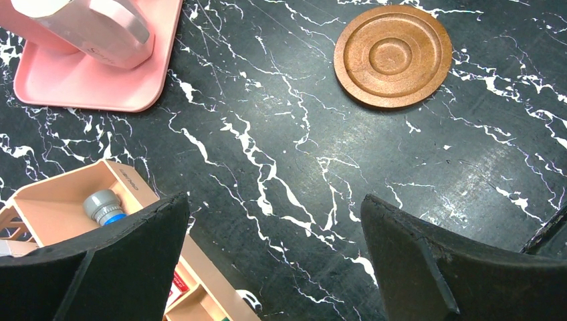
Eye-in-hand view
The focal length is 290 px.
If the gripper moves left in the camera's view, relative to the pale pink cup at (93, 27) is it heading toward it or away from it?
toward it

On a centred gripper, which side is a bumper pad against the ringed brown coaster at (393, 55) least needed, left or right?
left

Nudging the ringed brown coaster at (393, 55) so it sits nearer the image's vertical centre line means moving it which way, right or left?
left

